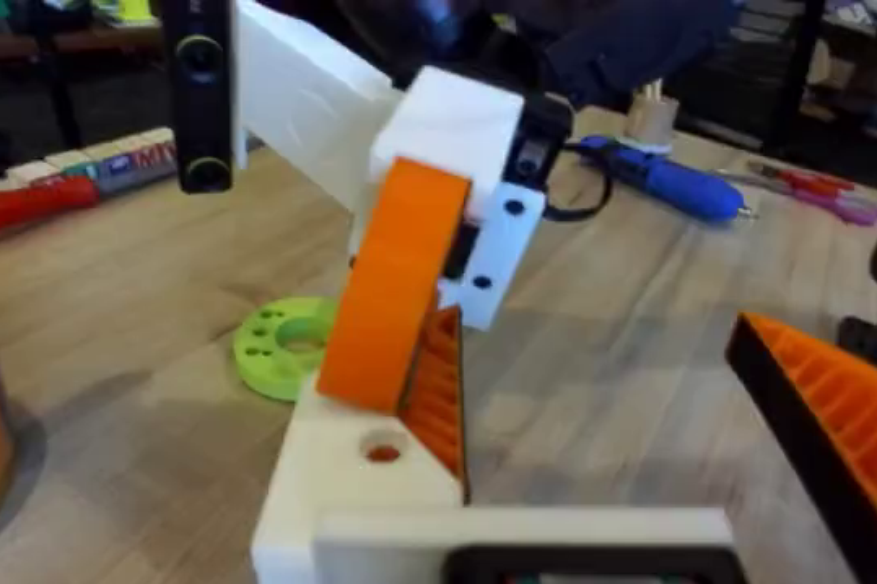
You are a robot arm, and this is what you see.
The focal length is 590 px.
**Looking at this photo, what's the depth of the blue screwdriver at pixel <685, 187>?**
I'd say 64.9 centimeters.

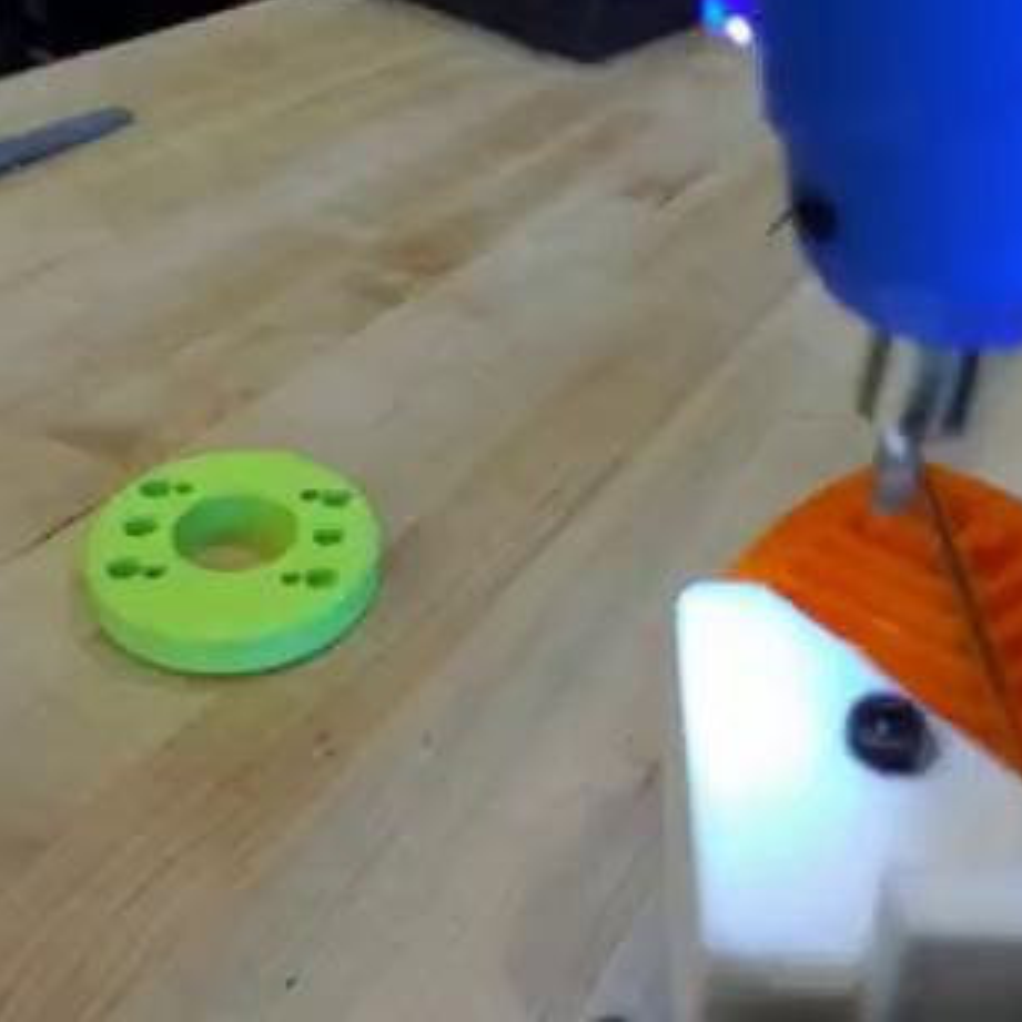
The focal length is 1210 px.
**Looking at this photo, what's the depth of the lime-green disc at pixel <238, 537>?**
I'd say 40.1 centimeters.

